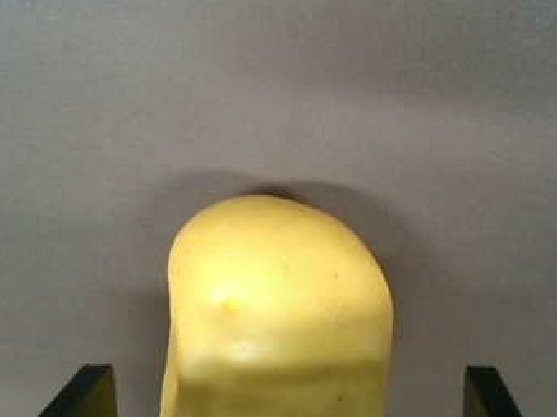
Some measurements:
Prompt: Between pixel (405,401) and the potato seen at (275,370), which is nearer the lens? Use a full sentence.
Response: The potato seen at (275,370) and pixel (405,401) differ in depth, and the closer of them is the potato seen at (275,370).

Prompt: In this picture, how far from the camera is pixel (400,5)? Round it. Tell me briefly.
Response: Pixel (400,5) has a depth from the camera of 14 cm.

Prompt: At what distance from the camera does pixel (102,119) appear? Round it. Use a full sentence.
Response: In this image, the depth of pixel (102,119) is roughly 16 cm.

